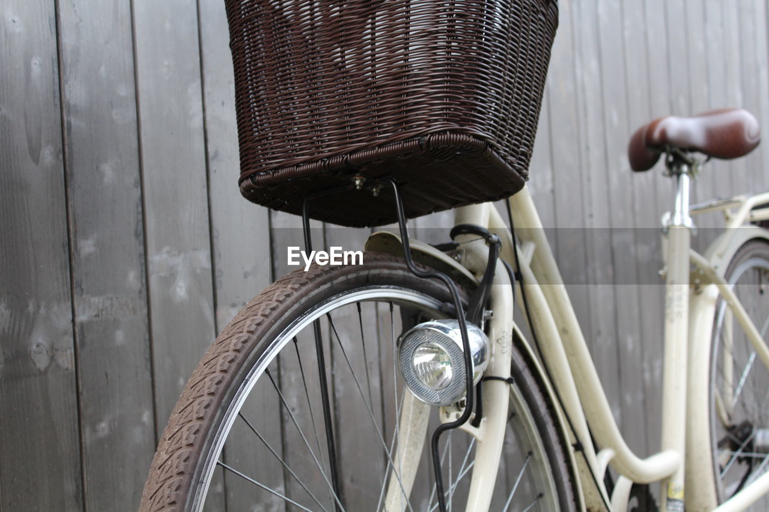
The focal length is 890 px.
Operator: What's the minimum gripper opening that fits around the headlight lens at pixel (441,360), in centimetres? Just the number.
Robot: 6.9
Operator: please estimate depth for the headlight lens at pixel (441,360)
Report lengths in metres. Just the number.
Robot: 0.663
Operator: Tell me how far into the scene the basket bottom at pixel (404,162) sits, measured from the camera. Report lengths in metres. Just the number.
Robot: 0.638
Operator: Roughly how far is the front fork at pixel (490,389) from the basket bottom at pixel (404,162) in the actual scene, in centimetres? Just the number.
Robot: 21.2
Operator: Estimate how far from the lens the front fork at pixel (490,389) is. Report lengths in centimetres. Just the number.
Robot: 73.1
